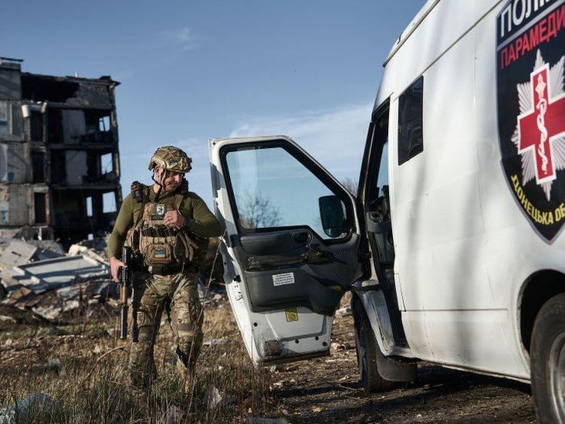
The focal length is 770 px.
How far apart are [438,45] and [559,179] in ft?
4.95

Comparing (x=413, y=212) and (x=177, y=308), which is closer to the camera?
(x=413, y=212)

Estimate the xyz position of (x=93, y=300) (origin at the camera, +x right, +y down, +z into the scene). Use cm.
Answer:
(-563, 264, 2266)

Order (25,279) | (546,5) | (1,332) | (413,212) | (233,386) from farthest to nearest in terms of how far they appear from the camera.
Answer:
(25,279) → (1,332) → (233,386) → (413,212) → (546,5)

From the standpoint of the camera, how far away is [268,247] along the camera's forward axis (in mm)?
5709

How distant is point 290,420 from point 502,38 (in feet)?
9.21

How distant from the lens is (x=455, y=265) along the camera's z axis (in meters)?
3.94

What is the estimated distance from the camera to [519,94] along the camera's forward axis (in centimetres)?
323

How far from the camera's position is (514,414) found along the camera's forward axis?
4483 millimetres

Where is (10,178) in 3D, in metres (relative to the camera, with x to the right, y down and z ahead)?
(-15.24, -1.86, 42.50)

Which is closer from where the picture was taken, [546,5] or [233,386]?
[546,5]

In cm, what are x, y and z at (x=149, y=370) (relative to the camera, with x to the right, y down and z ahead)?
(-96, 115, 554)

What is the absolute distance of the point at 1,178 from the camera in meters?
42.1

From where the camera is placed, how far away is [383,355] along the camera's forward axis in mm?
5620

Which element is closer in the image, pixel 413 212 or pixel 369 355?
pixel 413 212

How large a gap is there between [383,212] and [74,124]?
42.1 m

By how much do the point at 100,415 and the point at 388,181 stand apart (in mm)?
2427

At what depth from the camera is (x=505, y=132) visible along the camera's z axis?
3.34 m

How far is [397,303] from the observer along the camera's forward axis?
539 cm

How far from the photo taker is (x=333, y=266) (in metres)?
5.77

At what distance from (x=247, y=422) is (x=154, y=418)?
1.69 feet

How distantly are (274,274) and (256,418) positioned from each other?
1313 millimetres

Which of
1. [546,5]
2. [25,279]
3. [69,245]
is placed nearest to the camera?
[546,5]
